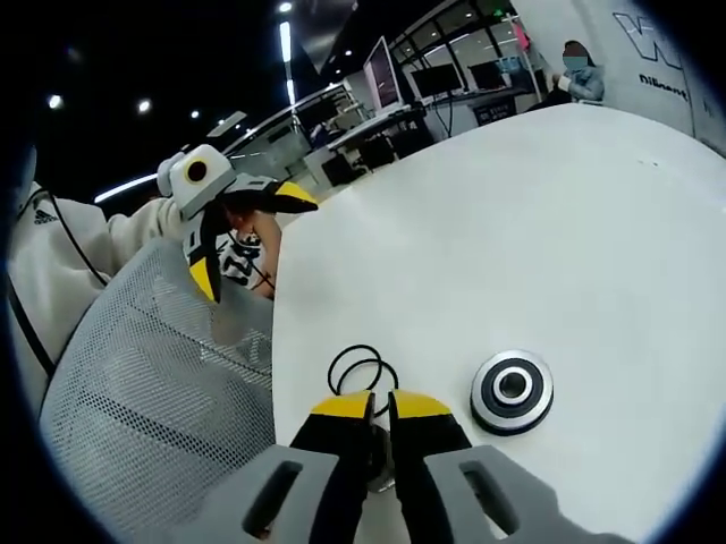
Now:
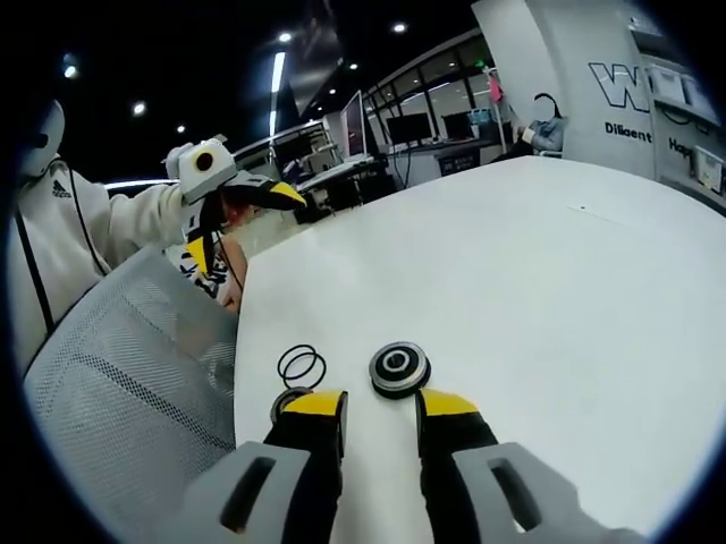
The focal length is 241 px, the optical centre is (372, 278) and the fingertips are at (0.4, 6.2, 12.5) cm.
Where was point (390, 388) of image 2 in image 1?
[505, 426]
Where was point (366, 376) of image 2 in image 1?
[464, 401]
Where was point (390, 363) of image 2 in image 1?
[503, 388]
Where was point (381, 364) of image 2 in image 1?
[489, 389]
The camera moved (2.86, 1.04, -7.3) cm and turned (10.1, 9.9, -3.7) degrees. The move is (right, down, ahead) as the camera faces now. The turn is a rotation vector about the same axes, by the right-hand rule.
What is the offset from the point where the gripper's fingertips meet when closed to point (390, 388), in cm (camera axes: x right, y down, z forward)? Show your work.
Match in image 1: (505, 426)
Lens distortion: too large to triangulate
Depth by eye ≈ 14.9 cm
Right of the camera ≈ 1.2 cm
Down from the camera ≈ 7.3 cm
Offset = (right, down, depth) - fingertips = (1.2, 7.3, 14.9) - (0.4, 6.2, 12.5) = (0.8, 1.1, 2.4) cm
Between the fingers? no
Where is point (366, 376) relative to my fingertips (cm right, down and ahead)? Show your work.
Match in image 1: (464, 401)
Lens distortion: too large to triangulate
Depth by eye ≈ 18.0 cm
Right of the camera ≈ -0.4 cm
Down from the camera ≈ 7.8 cm
Offset = (right, down, depth) - fingertips = (-0.4, 7.8, 18.0) - (0.4, 6.2, 12.5) = (-0.8, 1.6, 5.5) cm
Between the fingers? no
